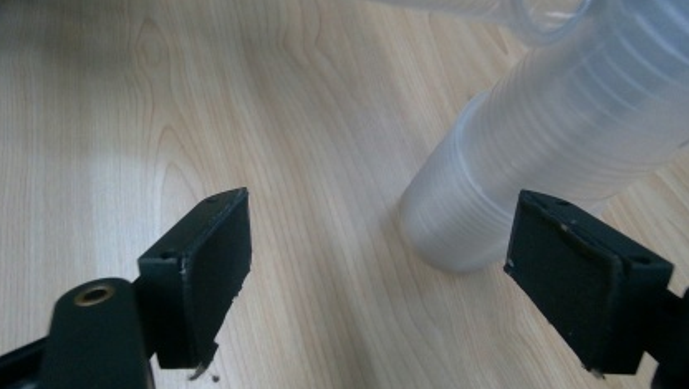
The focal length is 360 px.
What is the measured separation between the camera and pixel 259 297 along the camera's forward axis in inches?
7.98

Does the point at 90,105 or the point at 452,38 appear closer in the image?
the point at 90,105

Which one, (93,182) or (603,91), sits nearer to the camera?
(603,91)

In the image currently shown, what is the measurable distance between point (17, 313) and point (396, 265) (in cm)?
20.4

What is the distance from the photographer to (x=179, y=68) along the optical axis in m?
0.254

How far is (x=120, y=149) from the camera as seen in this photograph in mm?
225

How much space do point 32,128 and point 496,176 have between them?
10.53 inches

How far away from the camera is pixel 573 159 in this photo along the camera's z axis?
0.378 ft

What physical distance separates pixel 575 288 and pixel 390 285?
0.482 ft

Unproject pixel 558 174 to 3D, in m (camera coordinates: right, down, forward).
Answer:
(0.073, -0.007, 0.122)

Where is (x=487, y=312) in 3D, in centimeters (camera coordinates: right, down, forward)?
(8.7, 7.2, 21.8)

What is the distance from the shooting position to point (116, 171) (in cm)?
21.9

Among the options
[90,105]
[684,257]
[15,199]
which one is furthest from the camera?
[684,257]

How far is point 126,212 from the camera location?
21.0cm

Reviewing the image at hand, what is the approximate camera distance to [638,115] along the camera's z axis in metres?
0.096

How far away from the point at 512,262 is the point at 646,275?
0.035 m

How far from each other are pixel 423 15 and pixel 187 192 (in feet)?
0.796

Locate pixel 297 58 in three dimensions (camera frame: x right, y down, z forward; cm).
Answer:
(-3.6, -10.3, 27.3)

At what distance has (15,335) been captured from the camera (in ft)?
0.589

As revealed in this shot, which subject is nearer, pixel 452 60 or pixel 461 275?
pixel 461 275

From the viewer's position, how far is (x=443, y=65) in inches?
11.50

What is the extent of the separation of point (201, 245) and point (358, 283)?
0.166m

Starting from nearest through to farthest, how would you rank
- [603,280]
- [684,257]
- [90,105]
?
[603,280], [90,105], [684,257]
